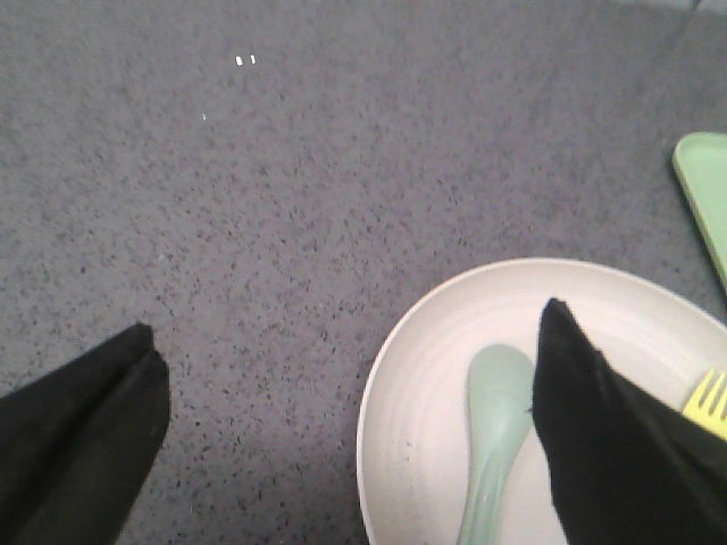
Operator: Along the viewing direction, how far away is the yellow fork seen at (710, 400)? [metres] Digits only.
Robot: 0.294
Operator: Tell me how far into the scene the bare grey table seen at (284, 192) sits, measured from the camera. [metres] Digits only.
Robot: 0.375
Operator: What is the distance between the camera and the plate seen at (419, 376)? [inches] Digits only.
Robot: 11.5
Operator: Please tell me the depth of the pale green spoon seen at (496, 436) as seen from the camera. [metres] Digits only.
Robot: 0.272
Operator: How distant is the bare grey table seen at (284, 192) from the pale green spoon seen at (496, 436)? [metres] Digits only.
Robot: 0.203
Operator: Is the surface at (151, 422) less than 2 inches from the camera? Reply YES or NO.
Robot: NO.
